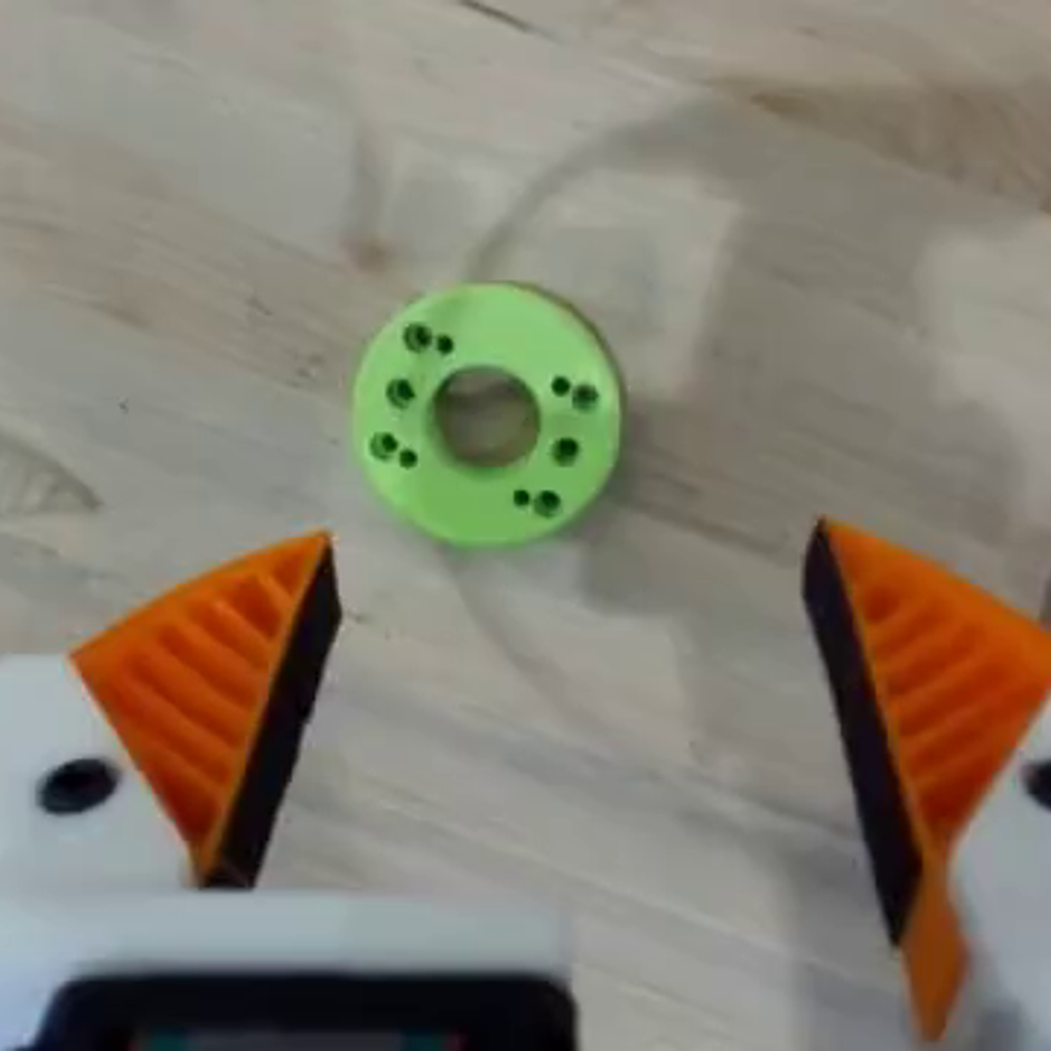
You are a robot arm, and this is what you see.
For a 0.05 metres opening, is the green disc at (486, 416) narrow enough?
Nope
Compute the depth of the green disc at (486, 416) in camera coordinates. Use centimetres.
36.3 centimetres
